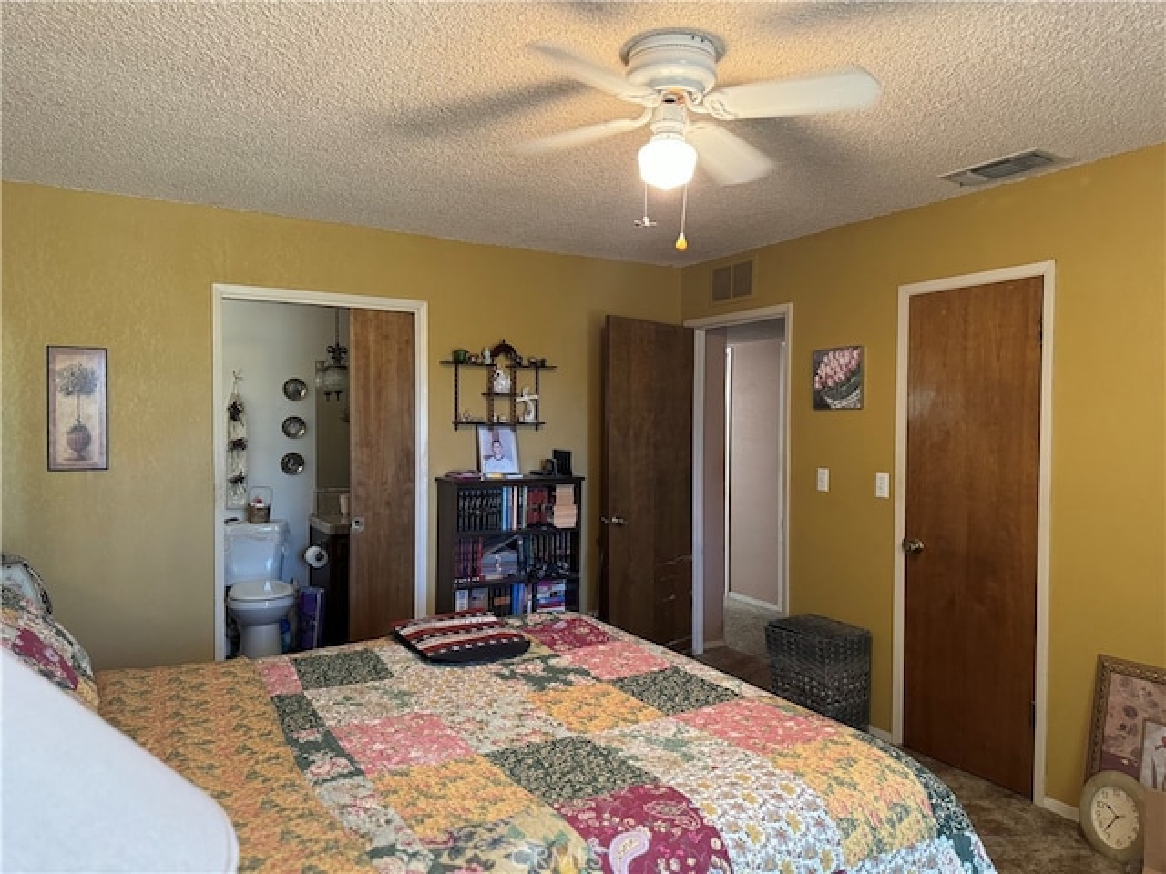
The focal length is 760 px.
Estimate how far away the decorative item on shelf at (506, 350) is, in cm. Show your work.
Endpoints: (488, 351), (523, 356)
Real size ≈ 19.5 cm
Apparent size = √((523 − 488)² + (356 − 351)²) = 35 px
Depth = focal length × real size / apparent size = 760 × 19.5 / 35 = 423.4 cm
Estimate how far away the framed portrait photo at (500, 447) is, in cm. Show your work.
Endpoints: (497, 425), (497, 477)
Real size ≈ 29.0 cm
Apparent size = 477 − 425 = 52 px
Depth = focal length × real size / apparent size = 760 × 29.0 / 52 = 423.8 cm
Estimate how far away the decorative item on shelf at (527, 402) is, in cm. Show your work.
Endpoints: (527, 386), (526, 423)
Real size ≈ 21.2 cm
Apparent size = √((527 − 526)² + (423 − 386)²) = 37 px
Depth = focal length × real size / apparent size = 760 × 21.2 / 37 = 435.5 cm
